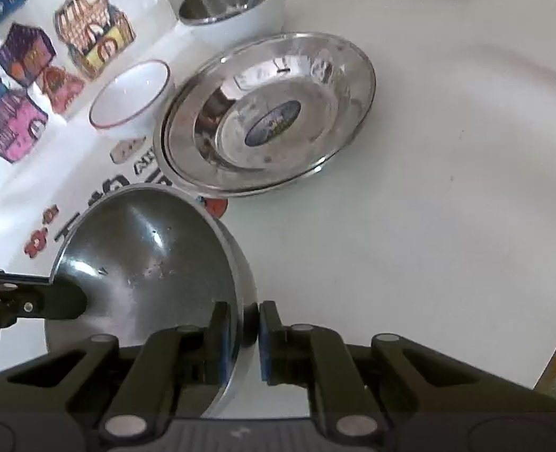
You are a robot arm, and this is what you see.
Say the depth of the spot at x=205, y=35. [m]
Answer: Depth: 0.323m.
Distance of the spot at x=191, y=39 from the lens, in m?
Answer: I'd estimate 0.415m.
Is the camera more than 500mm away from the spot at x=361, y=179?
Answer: No.
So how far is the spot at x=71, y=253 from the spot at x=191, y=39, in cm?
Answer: Roughly 33.4cm.
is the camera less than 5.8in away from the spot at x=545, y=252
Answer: No.
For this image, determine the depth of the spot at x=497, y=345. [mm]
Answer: 172mm.
